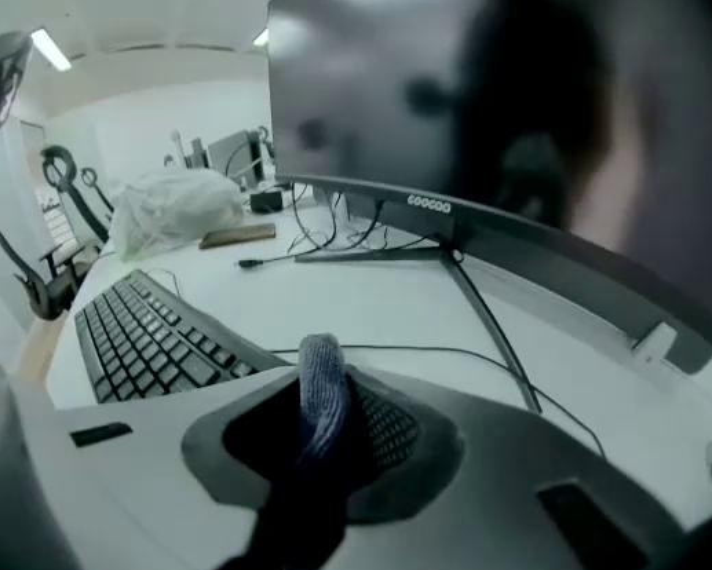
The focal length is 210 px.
Estimate how far from the lens the grey-blue cloth at (318, 394) is. Give it in mm. 88 mm
Depth to the keyboard at (150, 329), please. Give it in mm. 149 mm
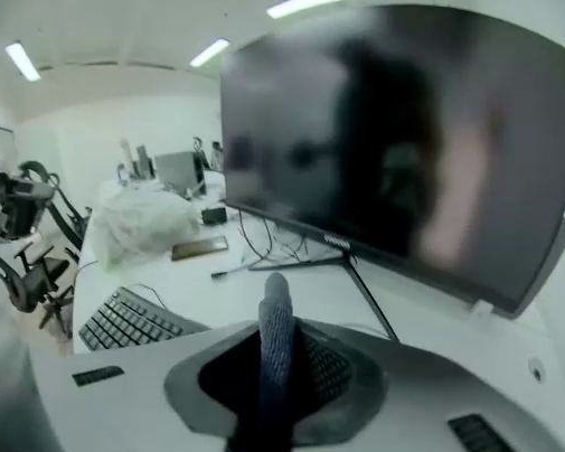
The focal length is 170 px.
Estimate how far from the lens the monitor at (406, 138) is. Give it in mm. 163 mm
Depth to the dark blue cloth at (274, 333), please. Give it in mm. 85 mm
